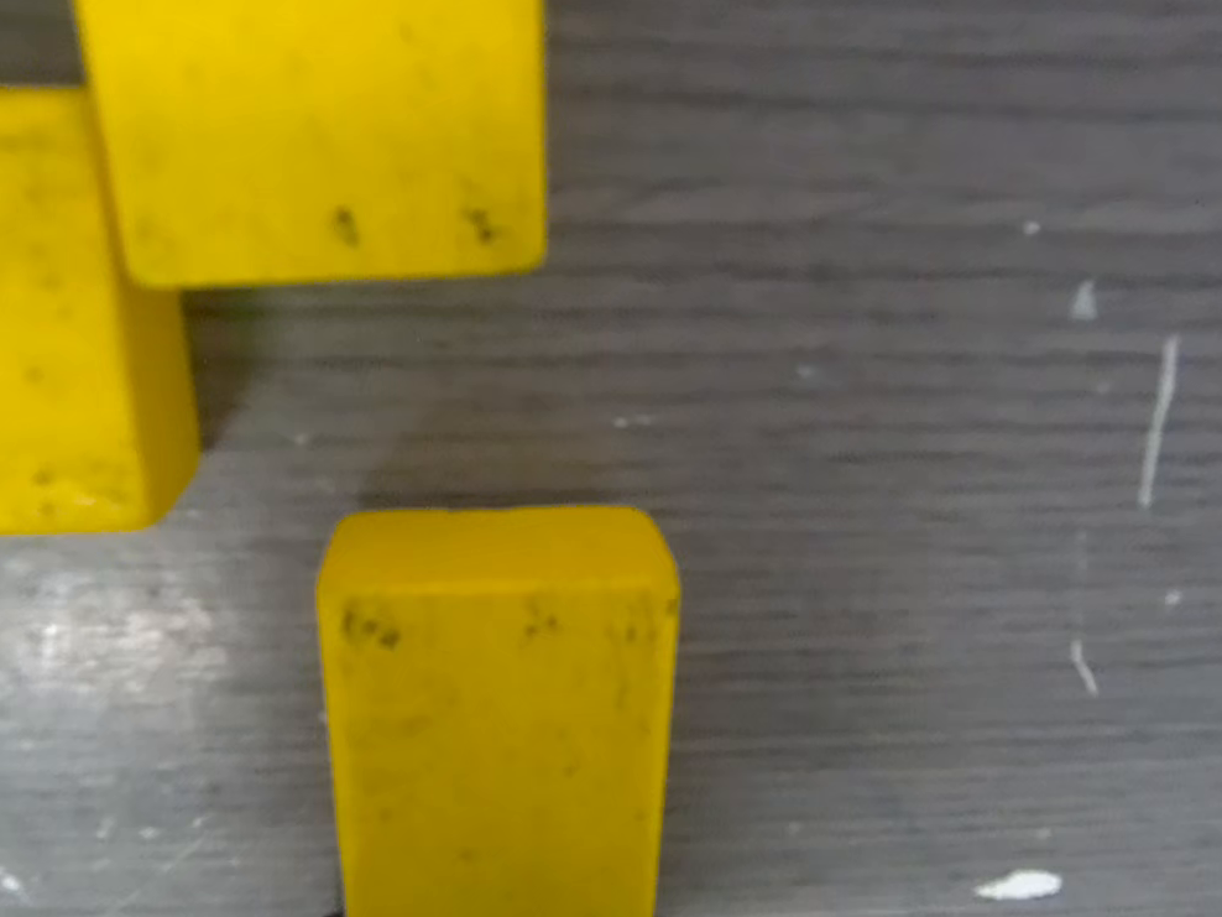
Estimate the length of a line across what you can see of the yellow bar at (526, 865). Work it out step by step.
Actual span: about 2.8 cm
Edge pixels: (343, 865), (657, 865)
Span in the image = 657 - 343 = 314 px
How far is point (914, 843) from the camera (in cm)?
9.7
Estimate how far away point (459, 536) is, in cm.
7.3
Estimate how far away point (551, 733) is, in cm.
7.0
